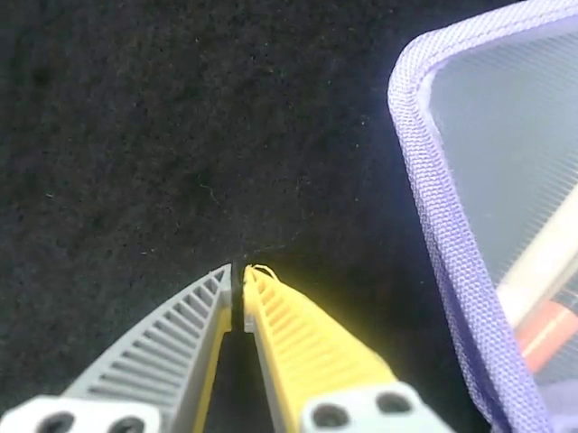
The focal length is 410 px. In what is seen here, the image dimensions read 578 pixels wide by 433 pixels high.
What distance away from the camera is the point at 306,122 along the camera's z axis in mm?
137

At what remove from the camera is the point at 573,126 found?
5.29 inches

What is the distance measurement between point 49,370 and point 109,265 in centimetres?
3.6

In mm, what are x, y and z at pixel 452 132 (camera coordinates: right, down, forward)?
(56, -25, 133)

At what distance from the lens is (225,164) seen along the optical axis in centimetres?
13.4

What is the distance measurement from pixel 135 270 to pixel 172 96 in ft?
0.188

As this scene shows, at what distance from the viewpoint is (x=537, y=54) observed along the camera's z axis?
0.443ft

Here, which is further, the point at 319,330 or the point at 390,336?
the point at 390,336

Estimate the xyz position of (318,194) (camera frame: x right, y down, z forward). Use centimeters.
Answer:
(1.3, -0.5, 13.5)

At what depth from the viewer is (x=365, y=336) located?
13.3 centimetres

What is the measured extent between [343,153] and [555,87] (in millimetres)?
73

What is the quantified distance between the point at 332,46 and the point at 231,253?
0.253 feet

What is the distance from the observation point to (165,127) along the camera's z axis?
13.4 centimetres

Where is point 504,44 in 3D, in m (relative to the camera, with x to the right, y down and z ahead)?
(0.075, -0.055, 0.136)

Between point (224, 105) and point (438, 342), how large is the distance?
0.342ft

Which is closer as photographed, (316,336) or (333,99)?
(316,336)

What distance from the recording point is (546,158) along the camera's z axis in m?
0.133

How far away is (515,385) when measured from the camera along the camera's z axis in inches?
4.08

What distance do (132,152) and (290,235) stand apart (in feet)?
0.190

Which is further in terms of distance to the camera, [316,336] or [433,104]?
[433,104]

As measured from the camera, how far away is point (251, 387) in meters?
0.128
